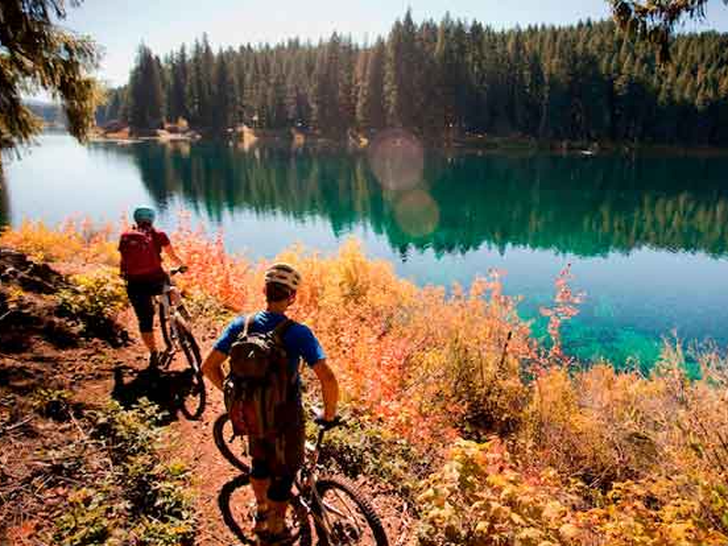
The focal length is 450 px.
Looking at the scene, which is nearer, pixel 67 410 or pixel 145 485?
pixel 145 485

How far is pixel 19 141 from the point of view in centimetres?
862

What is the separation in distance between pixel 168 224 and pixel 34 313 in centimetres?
2569

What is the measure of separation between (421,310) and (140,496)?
10.7 metres

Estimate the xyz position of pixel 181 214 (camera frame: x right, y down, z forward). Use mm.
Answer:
(-6534, -2107, 16247)

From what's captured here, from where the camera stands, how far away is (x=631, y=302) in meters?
20.9

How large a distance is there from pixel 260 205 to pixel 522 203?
2573cm

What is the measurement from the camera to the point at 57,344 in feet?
21.6

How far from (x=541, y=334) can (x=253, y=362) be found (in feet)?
52.2

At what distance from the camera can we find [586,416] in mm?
9938

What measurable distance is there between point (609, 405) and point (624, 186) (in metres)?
54.3

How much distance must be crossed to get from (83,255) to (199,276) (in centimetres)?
386

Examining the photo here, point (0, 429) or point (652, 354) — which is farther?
point (652, 354)

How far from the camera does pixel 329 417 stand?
3.57 m

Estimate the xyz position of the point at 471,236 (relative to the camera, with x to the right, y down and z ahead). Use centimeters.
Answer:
(793, -267, 3273)

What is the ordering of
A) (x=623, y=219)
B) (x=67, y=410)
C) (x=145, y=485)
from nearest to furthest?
1. (x=145, y=485)
2. (x=67, y=410)
3. (x=623, y=219)

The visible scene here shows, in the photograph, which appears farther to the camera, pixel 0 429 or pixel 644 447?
pixel 644 447

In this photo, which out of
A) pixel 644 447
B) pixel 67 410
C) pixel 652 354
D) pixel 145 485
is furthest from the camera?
pixel 652 354

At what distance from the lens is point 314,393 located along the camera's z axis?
7181mm

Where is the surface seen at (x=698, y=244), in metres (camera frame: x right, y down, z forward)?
(24.55, -2.09, 32.22)

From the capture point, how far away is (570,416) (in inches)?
388

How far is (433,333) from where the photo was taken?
13.1 m

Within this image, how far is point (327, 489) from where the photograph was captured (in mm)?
3964
